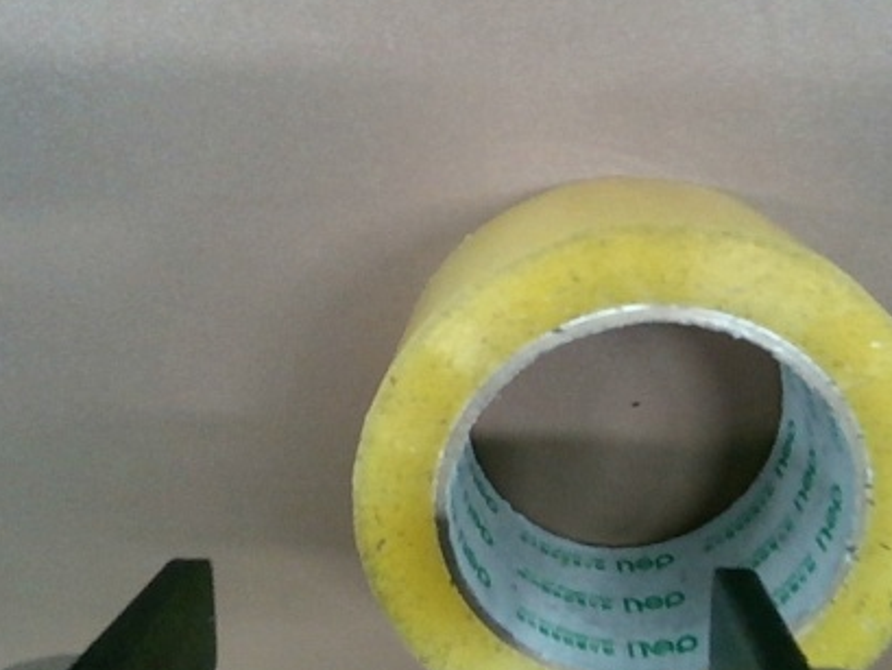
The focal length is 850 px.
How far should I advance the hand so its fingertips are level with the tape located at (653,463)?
About 42 millimetres
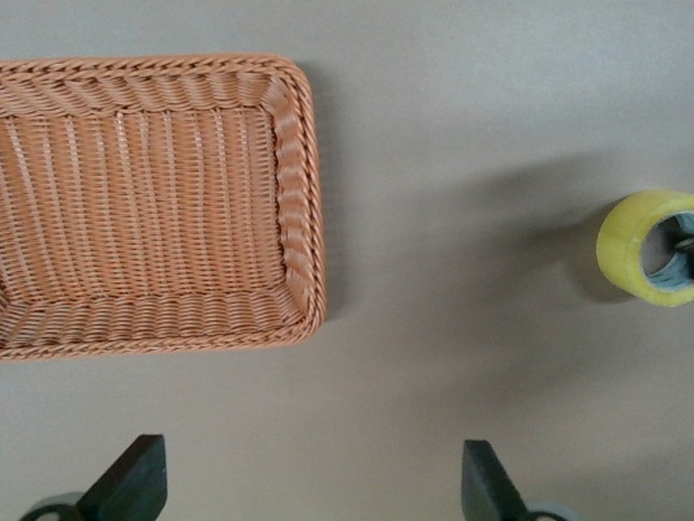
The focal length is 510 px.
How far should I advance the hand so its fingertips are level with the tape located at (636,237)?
About 320 millimetres
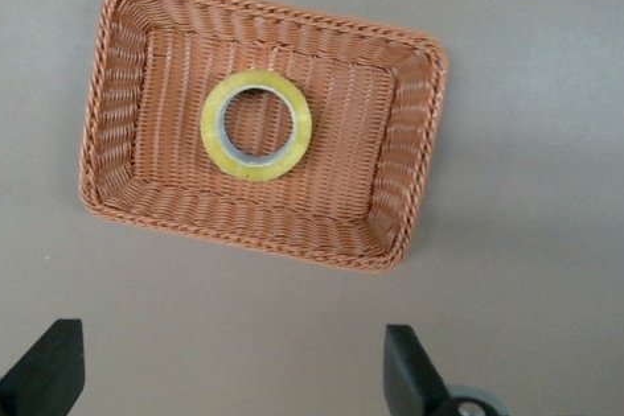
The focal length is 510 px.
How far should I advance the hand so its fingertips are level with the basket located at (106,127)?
About 377 millimetres
